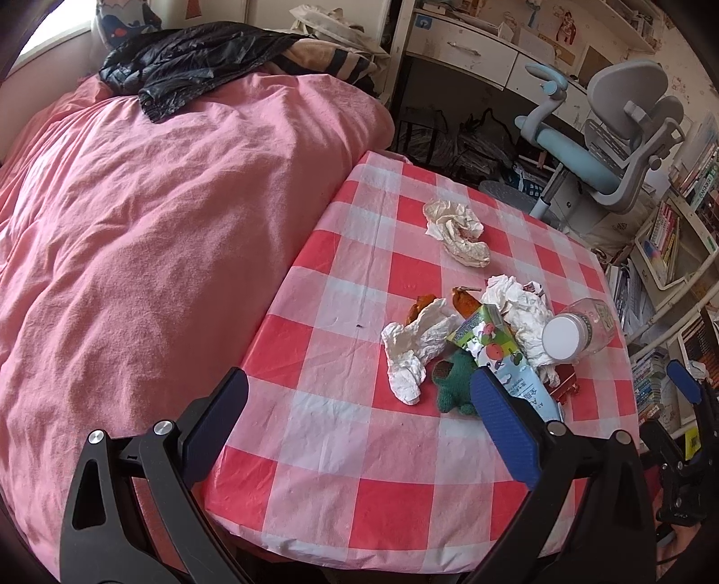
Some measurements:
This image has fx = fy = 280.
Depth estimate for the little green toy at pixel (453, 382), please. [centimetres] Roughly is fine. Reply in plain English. It's 19 cm away.
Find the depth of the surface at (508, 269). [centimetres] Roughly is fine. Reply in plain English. It's roughly 31 cm from the lens.
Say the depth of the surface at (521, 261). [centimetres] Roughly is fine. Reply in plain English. The surface at (521, 261) sits about 33 cm away.
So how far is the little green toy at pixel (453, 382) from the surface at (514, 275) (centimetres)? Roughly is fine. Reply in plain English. 20 cm or so.
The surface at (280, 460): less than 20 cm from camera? Yep
